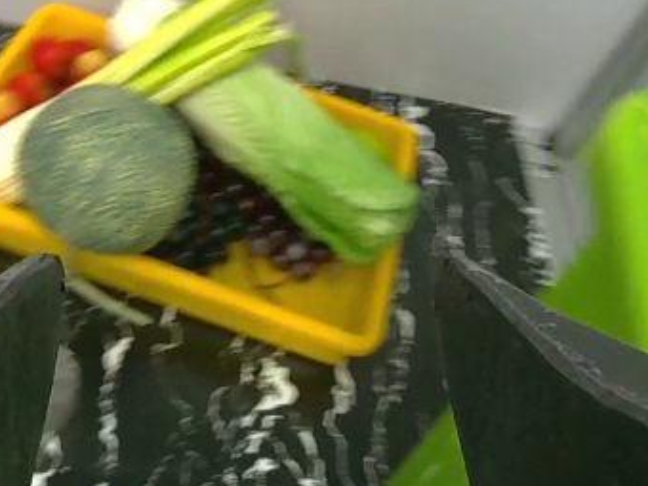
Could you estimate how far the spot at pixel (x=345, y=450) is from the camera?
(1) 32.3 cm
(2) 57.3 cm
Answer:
(2) 57.3 cm
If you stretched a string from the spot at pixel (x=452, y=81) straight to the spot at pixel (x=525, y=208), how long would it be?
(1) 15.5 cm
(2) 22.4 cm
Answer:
(1) 15.5 cm
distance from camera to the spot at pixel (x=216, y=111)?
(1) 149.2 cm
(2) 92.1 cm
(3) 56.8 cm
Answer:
(3) 56.8 cm
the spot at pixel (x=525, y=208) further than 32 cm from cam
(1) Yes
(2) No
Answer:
(1) Yes
